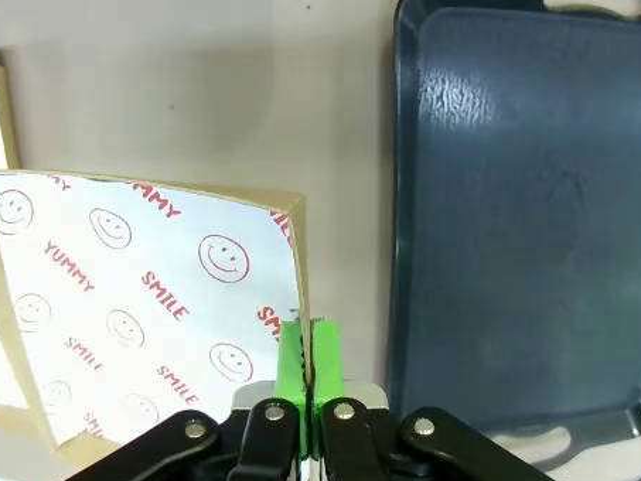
From the look of it, pixel (286, 439) is 9.4 centimeters from the camera.
Between pixel (94, 132) and pixel (309, 334), the distance is 27.3 centimeters.
Seen from the camera, pixel (242, 0) lies at a depth of 29.8 centimeters.
The distance from the camera to pixel (167, 236) is 14.7 centimeters.
The depth of pixel (399, 106) is 30.6 centimeters.
Of pixel (309, 334) and pixel (552, 299), the one nearer the lens is pixel (309, 334).
From where the picture was taken, pixel (94, 132) is about 33.2 centimeters away.
